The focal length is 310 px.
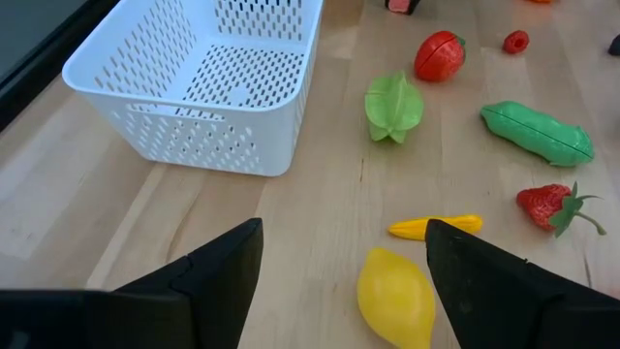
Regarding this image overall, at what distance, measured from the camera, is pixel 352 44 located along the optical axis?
1.150 feet

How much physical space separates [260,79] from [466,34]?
25.2 cm

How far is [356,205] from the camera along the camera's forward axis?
23.9 cm

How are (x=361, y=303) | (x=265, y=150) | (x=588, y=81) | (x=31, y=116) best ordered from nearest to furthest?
1. (x=361, y=303)
2. (x=265, y=150)
3. (x=31, y=116)
4. (x=588, y=81)

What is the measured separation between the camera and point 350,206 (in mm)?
238

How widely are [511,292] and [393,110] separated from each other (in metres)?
0.20

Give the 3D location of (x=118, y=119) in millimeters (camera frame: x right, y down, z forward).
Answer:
(-125, -37, 200)

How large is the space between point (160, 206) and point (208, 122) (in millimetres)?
88

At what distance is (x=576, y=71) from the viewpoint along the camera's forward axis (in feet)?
1.10

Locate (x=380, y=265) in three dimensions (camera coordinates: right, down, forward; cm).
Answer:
(4.0, 5.2, 18.5)

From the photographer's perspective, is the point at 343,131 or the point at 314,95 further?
the point at 314,95

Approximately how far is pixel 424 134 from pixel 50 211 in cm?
30.5

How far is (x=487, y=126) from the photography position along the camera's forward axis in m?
0.29

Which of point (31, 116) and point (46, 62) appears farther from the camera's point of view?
point (46, 62)

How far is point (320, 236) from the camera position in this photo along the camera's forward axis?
224 millimetres

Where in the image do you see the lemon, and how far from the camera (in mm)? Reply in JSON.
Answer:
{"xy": [396, 295], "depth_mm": 171}

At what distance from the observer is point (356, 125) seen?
284mm

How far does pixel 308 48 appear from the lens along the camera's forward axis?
20.8 cm
